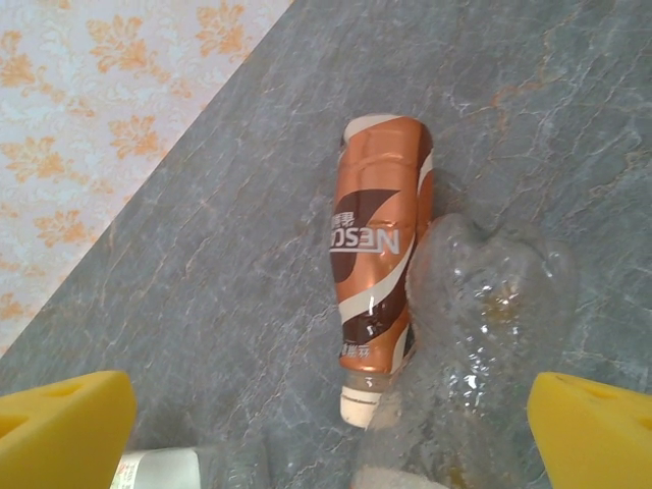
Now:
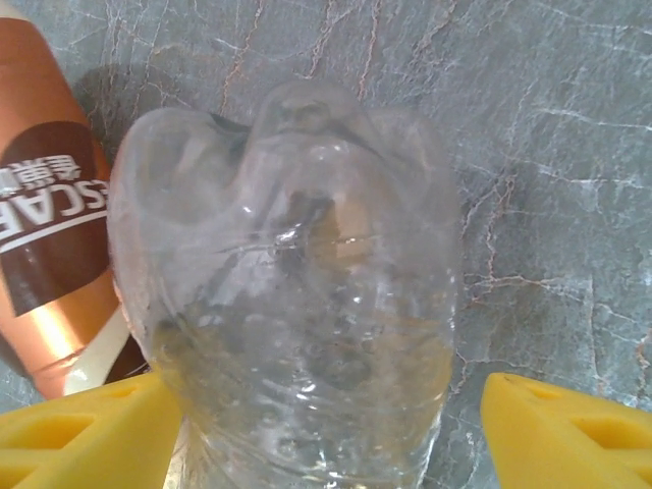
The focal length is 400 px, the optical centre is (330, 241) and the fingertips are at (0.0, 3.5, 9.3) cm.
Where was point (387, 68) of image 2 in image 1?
[544, 222]
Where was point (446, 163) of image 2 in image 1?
[568, 280]
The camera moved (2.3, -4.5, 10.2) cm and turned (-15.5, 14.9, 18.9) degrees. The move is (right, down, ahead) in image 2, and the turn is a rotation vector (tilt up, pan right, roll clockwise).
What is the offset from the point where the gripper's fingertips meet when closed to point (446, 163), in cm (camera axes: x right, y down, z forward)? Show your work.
Same point in image 1: (568, 280)
Lens distortion: small
With the camera's turn undone = (568, 280) rotated by (15.5, -14.9, -18.9) degrees = (433, 116)
Disparity in y = 116 - 163 = -47 px
Pixels from centre = 116 - 241 = -125 px
Depth = (focal length × move down - pixels from centre × move ahead) / disparity = (400 × (-4.5) - (-125) × 10.2) / (-47) = (-1800 - (-1275)) / (-47) = -525 / (-47) = 11.2 cm
Right of the camera = (x - centre x) × depth / focal length = (446 - 330) × 11.2 / 400 = 3.2 cm
Down from the camera = (y - centre y) × depth / focal length = (163 - 241) × 11.2 / 400 = -2.2 cm
From the fingertips = (right, down, depth) - fingertips = (3.2, -2.2, 11.2) - (0.0, 3.5, 9.3) = (3.2, -5.7, 1.9) cm
If I closed now, would that point be between the fingertips? no
